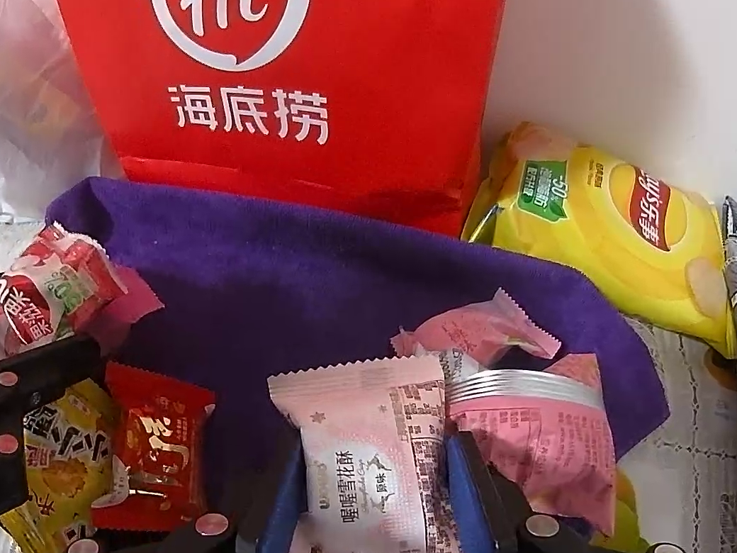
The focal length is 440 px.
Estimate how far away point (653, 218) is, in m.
0.217
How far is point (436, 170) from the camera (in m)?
0.184
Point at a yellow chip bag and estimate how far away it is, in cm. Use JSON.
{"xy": [554, 199], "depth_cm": 21.3}
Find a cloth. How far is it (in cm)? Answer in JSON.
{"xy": [263, 288], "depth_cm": 23.2}
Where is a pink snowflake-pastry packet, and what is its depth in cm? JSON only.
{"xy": [373, 548], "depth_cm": 9.9}
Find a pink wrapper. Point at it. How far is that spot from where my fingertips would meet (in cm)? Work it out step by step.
Where the fingertips would meet: at (379, 451), depth ~ 12.9 cm
Pink wrapper: at (483, 330), depth ~ 18.1 cm
Forward = object depth - fingertip depth = 18.1 - 12.9 = 5.2 cm
Right of the fingertips ~ 4.4 cm
Down from the fingertips ~ -3.7 cm
Total distance = sqrt(forward**2 + right**2 + down**2) = sqrt(5.2**2 + 4.4**2 + (-3.7)**2) = 7.8 cm
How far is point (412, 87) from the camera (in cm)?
15.3
